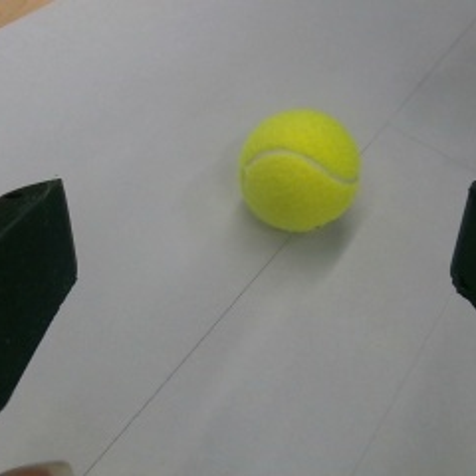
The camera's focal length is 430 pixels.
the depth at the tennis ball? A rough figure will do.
Approximately 0.21 m.
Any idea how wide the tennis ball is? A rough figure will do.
Approximately 0.06 m.
